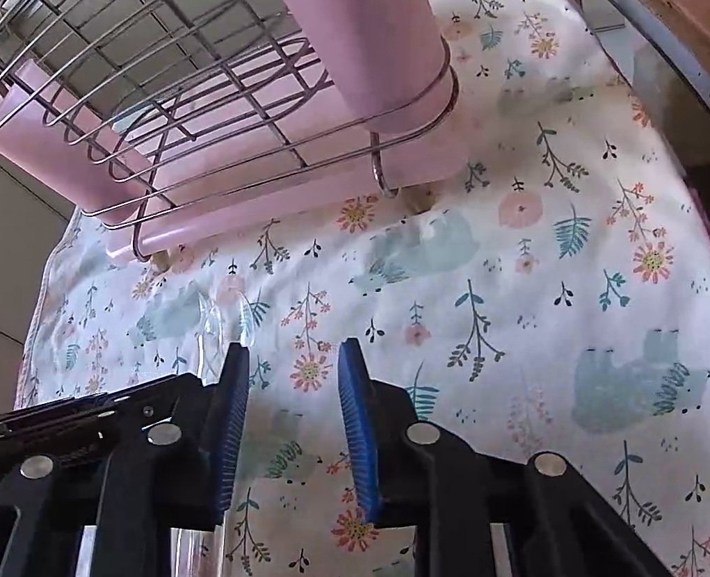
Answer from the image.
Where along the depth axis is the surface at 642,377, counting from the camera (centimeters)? 14.7 centimeters
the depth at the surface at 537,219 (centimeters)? 19.6 centimeters
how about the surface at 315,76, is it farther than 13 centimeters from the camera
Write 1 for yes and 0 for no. 1
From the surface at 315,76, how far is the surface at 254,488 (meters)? 0.248 meters
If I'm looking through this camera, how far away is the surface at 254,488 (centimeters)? 19.0 centimeters
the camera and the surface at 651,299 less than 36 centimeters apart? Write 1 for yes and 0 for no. 1
